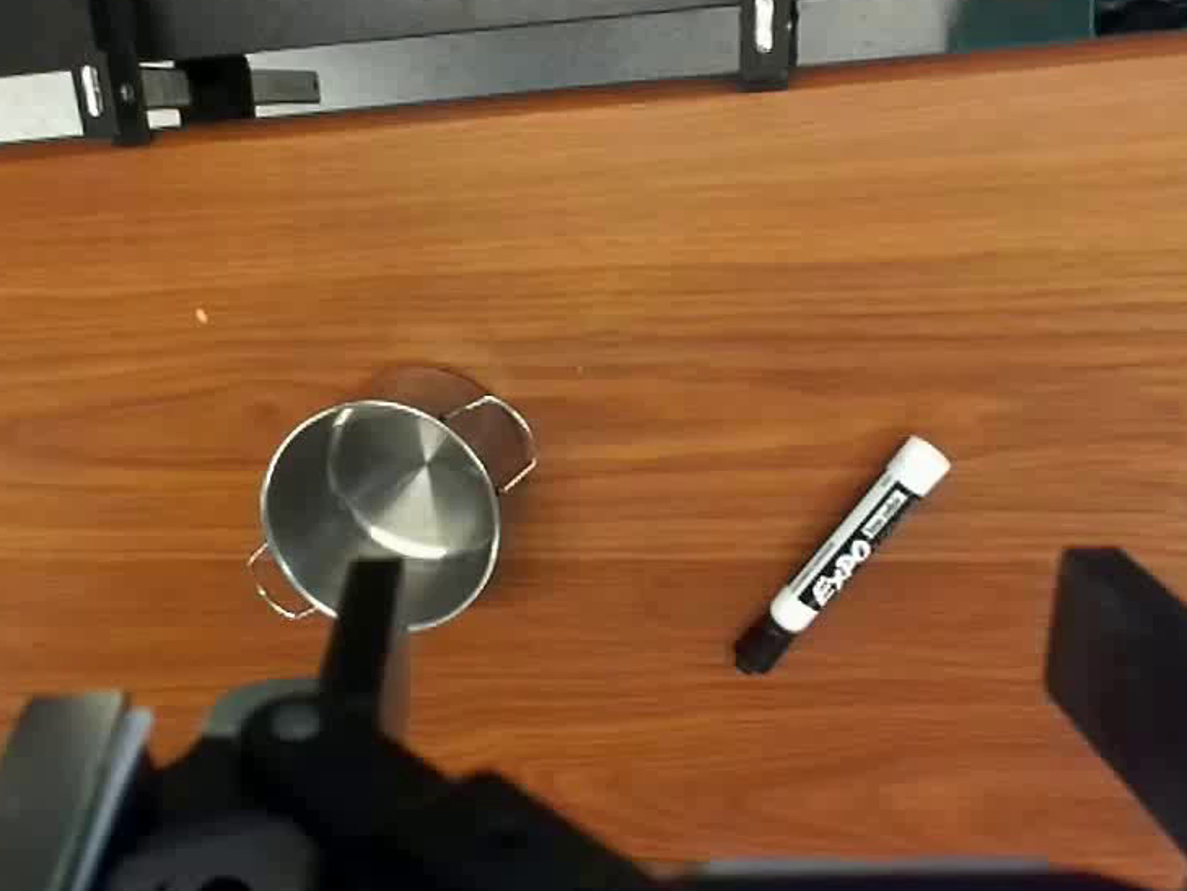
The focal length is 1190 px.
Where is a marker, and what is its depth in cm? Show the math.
Location: (914, 471)
Opposite edges: (745, 671), (934, 447)
Apparent size = sqrt((934 - 745)^2 + (671 - 447)^2) = 293 px
Real size: about 12.4 cm
Depth = focal length * real size / apparent size = 1190 * 12.4 / 293 = 50.4 cm
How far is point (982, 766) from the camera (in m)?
0.510
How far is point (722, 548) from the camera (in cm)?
50.4
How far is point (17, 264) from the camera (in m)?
0.532
